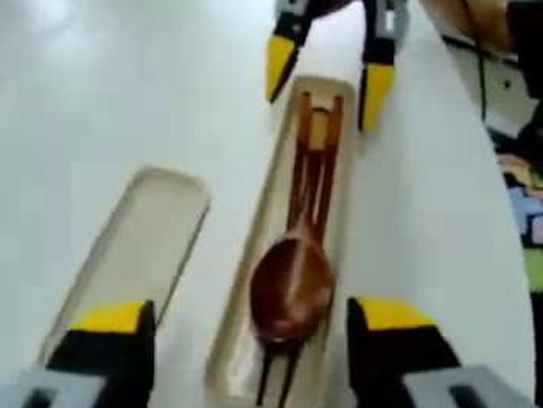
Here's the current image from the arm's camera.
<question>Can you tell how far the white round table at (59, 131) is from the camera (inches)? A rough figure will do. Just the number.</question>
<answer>9</answer>
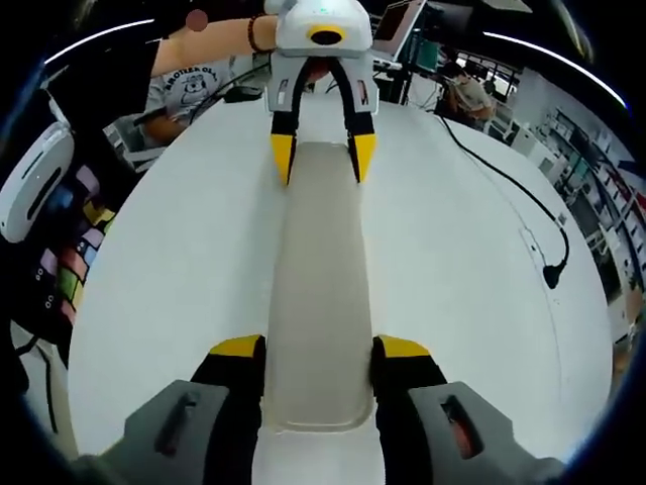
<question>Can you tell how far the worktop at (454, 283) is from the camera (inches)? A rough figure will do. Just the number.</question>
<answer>6</answer>
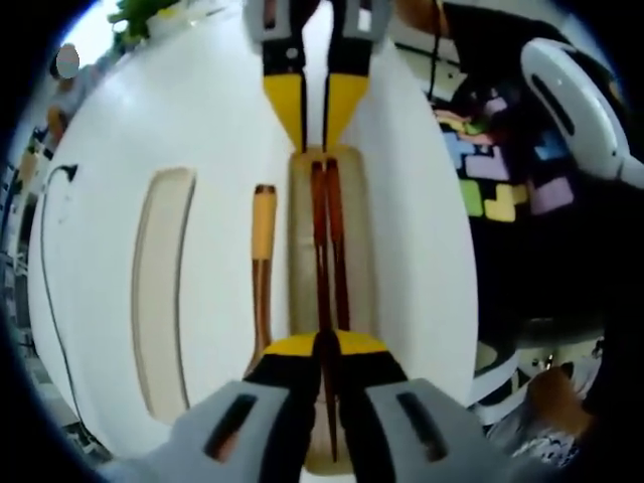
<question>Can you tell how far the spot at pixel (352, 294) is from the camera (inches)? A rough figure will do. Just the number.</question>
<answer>5</answer>
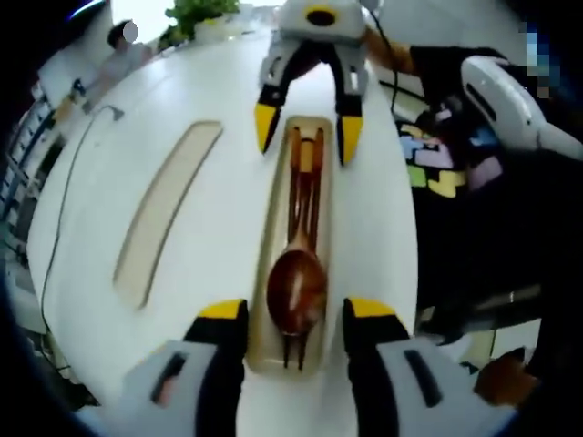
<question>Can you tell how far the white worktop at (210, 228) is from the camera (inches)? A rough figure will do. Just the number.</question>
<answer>6</answer>
